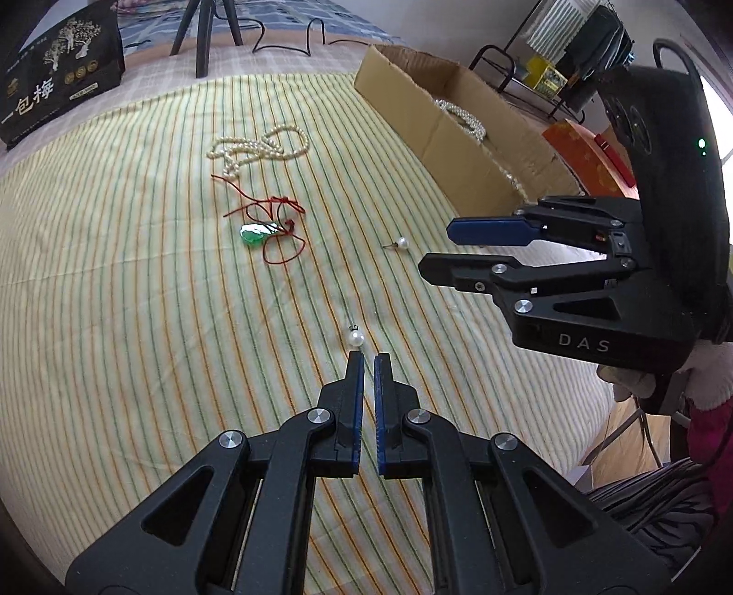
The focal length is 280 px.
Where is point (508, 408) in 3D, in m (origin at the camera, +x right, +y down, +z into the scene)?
(0.098, 0.083, 0.165)

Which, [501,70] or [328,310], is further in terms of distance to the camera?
[501,70]

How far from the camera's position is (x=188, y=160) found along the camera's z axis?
16.6 cm

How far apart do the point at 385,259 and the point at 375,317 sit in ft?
0.13

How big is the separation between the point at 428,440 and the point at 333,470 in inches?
1.10

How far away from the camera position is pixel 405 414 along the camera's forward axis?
0.265 feet

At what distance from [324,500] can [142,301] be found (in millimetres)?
143

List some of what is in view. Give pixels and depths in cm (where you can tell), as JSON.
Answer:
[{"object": "red cord", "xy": [283, 201]}, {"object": "striped cloth", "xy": [138, 321], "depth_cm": 11.5}, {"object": "pearl necklace", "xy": [261, 148]}, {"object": "black bag", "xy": [54, 73]}, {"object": "cardboard box", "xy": [458, 150], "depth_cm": 19.7}]

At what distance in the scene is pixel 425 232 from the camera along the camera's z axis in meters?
0.20

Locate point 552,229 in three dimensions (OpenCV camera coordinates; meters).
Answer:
(0.103, -0.034, 0.131)

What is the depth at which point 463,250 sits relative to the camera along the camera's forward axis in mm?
214

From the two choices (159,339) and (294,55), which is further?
(294,55)

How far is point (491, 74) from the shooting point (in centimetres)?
160.0

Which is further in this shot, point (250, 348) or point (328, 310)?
point (328, 310)

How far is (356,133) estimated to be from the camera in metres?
0.23

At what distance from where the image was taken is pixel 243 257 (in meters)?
0.15

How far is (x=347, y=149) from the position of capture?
0.22 m

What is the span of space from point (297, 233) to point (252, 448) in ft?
0.43
